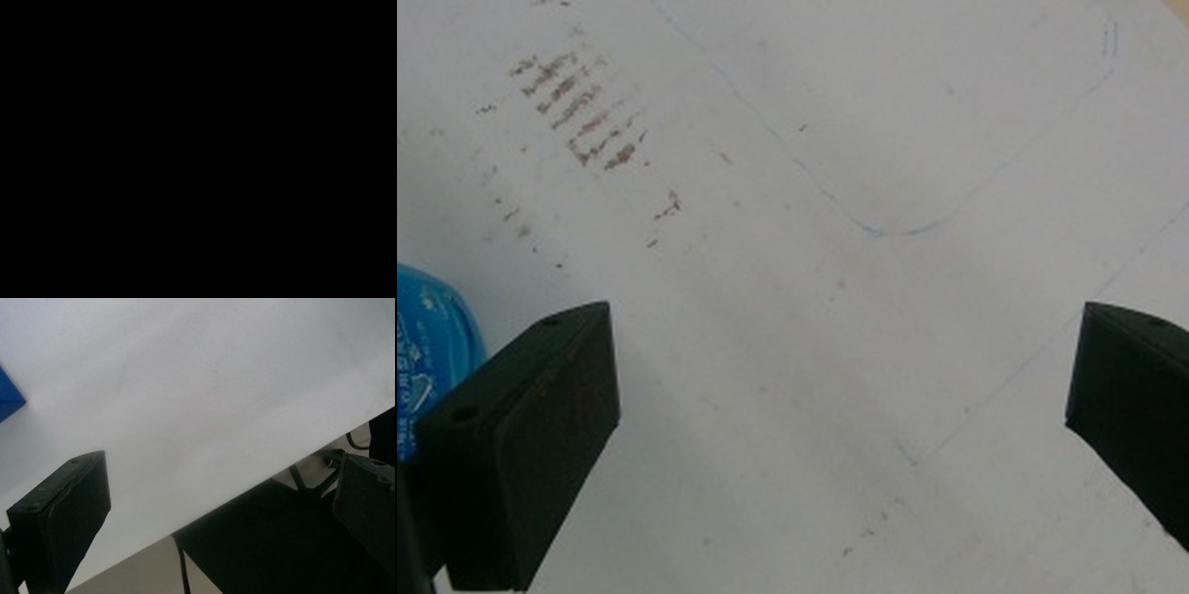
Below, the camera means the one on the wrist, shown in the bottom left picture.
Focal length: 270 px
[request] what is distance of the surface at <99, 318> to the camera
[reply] 18.1 cm
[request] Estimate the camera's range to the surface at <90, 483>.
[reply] 8.4 cm
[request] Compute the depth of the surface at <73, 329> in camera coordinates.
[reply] 18.1 cm
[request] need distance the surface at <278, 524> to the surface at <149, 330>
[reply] 23.6 cm
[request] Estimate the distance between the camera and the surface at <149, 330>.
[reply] 18.3 cm
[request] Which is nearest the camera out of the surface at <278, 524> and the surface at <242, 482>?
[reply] the surface at <242, 482>
